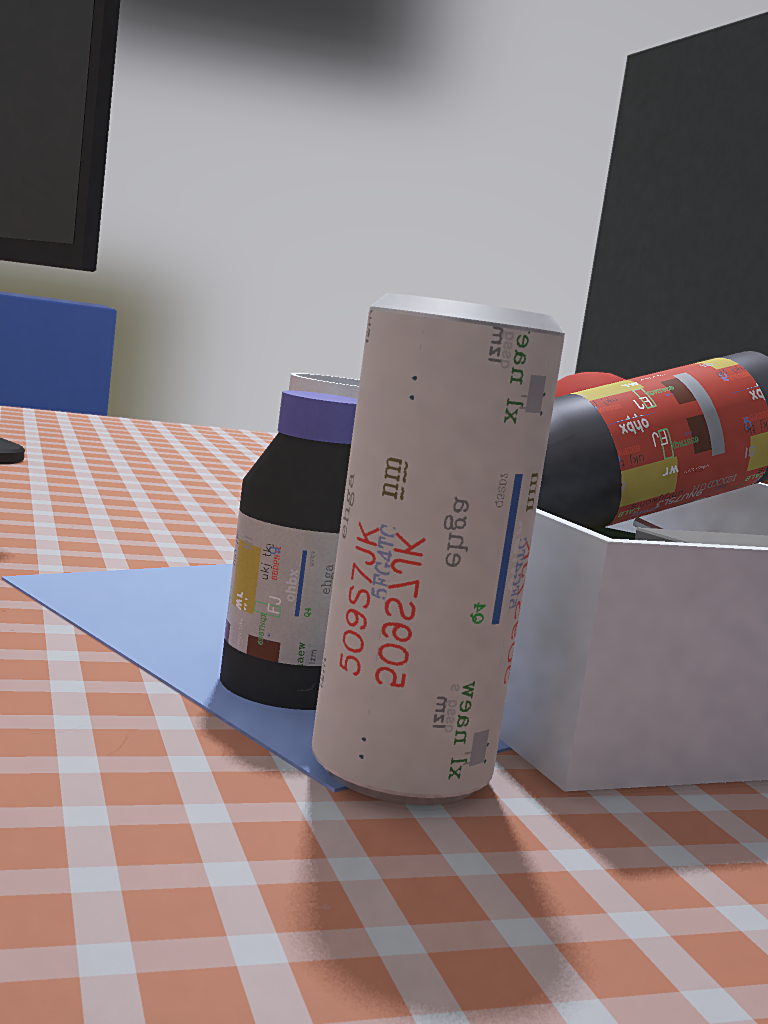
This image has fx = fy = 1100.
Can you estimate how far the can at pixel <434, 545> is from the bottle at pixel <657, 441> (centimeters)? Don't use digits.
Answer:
Eighteen centimetres.
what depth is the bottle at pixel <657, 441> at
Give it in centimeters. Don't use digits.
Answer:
Forty-three centimetres.
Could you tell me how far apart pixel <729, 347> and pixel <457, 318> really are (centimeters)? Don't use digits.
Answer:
Four hundred forty-nine centimetres.
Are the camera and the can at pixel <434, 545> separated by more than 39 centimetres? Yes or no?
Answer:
No.
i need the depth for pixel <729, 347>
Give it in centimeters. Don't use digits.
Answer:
Four hundred forty-nine centimetres.
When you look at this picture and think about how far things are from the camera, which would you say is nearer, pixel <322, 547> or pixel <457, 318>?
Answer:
Pixel <457, 318>.
